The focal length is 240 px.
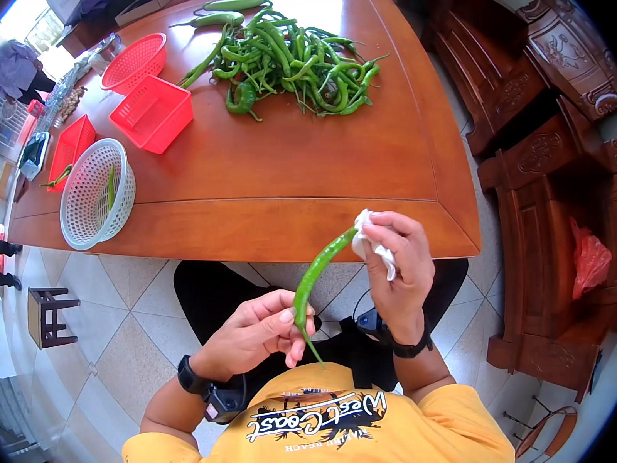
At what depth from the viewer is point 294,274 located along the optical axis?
2.740ft

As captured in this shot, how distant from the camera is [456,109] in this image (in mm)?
1095

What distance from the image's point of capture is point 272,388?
13.47 inches

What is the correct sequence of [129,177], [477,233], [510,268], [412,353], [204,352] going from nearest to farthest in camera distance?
[204,352] → [412,353] → [129,177] → [477,233] → [510,268]

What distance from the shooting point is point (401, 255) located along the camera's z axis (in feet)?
0.650

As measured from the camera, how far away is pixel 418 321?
23.9 centimetres

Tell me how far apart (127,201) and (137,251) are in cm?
8.1

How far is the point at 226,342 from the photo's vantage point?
0.206 m

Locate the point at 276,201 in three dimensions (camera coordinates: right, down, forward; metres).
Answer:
(-0.044, -0.040, 0.317)

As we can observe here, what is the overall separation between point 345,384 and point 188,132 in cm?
50.0

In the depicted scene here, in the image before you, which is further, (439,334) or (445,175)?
(439,334)

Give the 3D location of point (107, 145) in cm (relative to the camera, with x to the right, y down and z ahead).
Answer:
(-33.4, -14.6, 27.3)

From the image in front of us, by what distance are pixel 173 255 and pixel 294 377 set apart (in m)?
0.280

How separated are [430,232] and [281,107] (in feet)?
0.973

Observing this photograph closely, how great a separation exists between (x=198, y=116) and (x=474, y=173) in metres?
1.215

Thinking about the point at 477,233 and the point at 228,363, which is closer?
the point at 228,363

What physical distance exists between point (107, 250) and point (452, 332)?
1189 mm

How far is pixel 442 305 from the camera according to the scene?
441 millimetres

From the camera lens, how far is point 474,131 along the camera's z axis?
92.2 centimetres

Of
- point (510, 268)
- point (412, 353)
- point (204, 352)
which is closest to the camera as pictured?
point (204, 352)

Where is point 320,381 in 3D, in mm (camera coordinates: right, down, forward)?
(22, 247, 334)

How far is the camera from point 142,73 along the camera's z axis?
1.018ft

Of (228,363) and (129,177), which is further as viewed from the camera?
(129,177)
